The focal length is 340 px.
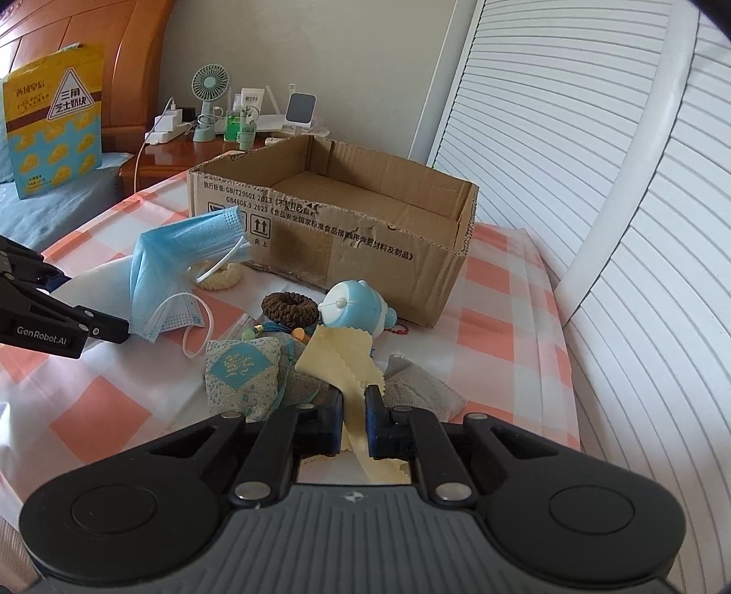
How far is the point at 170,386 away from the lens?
0.624 ft

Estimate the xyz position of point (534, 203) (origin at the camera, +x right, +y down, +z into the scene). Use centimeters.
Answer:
(30.5, -18.9, 51.0)

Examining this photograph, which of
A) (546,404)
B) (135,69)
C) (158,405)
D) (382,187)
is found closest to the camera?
(158,405)

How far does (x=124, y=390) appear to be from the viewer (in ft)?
0.582

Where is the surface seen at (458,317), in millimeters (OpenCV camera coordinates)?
(91, 4, 301)

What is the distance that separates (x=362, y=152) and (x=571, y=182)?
0.320 m

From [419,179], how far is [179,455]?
43.8cm

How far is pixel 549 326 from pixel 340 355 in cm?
27.6

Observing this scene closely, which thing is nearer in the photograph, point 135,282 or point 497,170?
point 135,282

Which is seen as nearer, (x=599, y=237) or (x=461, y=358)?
(x=461, y=358)

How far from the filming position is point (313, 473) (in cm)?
17.1

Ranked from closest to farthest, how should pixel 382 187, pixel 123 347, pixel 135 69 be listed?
pixel 123 347 < pixel 382 187 < pixel 135 69

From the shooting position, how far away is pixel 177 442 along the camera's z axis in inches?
2.98

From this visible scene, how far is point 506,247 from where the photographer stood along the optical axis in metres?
0.440

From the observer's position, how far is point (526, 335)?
303mm

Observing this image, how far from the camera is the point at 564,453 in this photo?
0.068 m

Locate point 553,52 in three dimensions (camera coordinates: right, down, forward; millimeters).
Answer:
(356, -473, 403)

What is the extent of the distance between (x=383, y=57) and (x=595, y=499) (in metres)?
1.073

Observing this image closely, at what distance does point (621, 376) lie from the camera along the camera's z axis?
286mm

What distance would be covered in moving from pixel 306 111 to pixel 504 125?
1.462 ft

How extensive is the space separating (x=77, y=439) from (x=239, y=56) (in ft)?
3.347

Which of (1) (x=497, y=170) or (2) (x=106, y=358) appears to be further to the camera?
(1) (x=497, y=170)

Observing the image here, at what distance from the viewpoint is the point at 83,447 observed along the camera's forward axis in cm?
14.0
